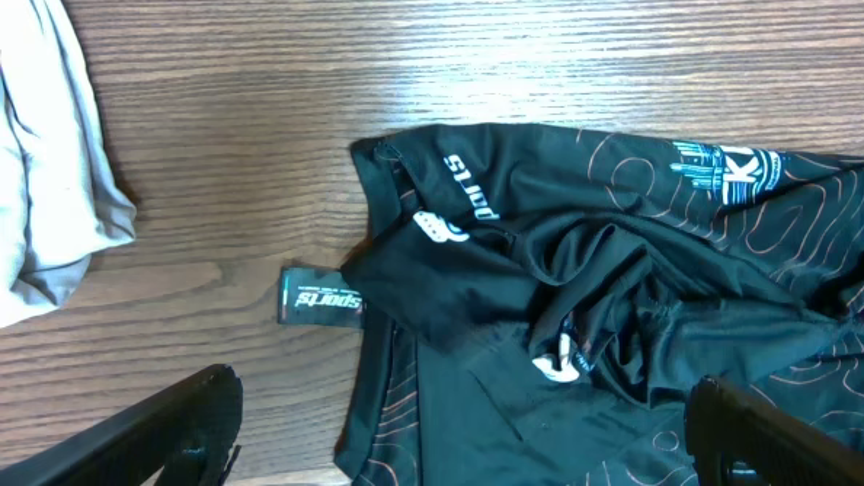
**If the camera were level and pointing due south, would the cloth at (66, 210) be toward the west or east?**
east

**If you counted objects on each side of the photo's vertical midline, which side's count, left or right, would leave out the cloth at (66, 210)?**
right

